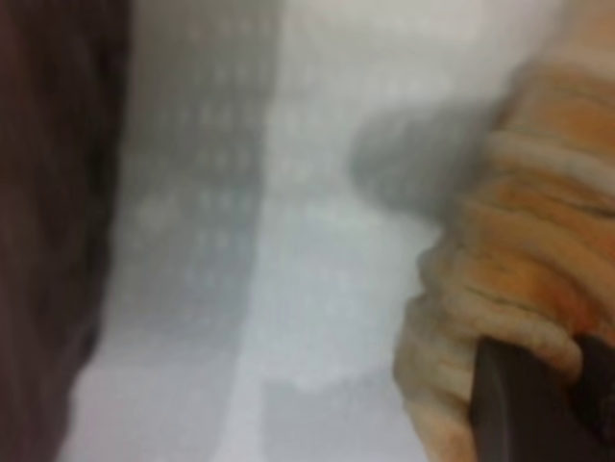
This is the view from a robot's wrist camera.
camera to the point at pixel (519, 249) distance pls
Measure in cm.
Answer:
12.1
Range to the surface at (411, 45)? Measure in cm.
Answer:
14.9
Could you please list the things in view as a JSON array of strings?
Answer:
["blurry white surface with faint marks", "wrinkled orange and tan object", "dark gripper parts", "dark brown area", "gray shadows"]
Between the point at pixel (519, 249) and the surface at (258, 393), how far is it? Measure in cm.
Answer:
8.1
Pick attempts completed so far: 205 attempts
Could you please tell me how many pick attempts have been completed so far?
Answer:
So far, 205 attempts have been completed.
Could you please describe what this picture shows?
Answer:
A blurry close-up shows a wrinkled orange and tan object on the right, with dark gripper parts at the lower right, a pale surface with faint marks in the middle, and a dark brown area on the left.
Say the depth of the surface at (513, 88). Measure in cm.
Answer:
14.8
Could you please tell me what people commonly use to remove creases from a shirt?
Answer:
A clothes iron.
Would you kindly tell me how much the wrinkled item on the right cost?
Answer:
Can't tell from the photo.
